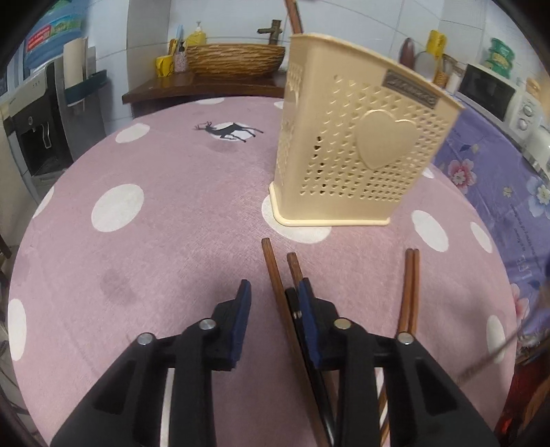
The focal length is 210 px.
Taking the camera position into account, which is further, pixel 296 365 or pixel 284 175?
pixel 284 175

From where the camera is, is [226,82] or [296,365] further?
[226,82]

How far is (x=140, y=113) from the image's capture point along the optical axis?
23.66 inches

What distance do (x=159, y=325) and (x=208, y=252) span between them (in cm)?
6.9

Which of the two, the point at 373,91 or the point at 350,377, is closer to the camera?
the point at 350,377

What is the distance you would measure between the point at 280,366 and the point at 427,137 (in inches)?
7.83

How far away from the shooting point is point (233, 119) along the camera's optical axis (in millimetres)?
332

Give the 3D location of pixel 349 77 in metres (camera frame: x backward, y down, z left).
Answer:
(-0.089, -0.086, -0.041)

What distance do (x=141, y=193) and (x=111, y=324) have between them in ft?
0.461

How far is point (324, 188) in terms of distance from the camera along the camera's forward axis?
0.165 metres

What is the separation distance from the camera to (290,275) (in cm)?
16.0

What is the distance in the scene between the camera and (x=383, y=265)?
178 mm

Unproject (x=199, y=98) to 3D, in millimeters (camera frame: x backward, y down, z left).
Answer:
(-582, -453, 261)

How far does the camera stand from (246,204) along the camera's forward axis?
202 millimetres

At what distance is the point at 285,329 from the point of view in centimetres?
13.2

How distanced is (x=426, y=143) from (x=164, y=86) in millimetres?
776

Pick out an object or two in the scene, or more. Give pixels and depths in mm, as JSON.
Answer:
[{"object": "tablecloth", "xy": [155, 268], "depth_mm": 144}]

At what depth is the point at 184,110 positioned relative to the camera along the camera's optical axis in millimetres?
349
